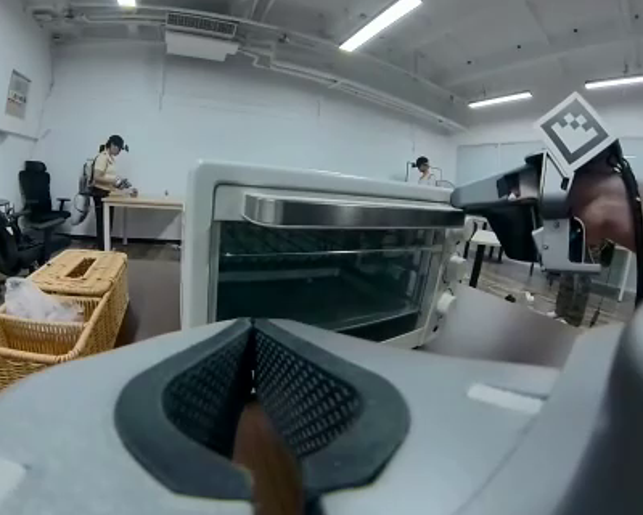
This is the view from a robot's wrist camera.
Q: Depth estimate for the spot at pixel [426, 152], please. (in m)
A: 5.150
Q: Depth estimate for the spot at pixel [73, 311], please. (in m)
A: 0.194
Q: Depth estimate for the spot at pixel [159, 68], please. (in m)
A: 2.223
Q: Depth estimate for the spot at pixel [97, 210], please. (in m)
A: 1.948
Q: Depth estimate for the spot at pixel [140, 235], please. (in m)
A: 2.785
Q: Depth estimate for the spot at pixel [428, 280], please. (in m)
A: 0.390
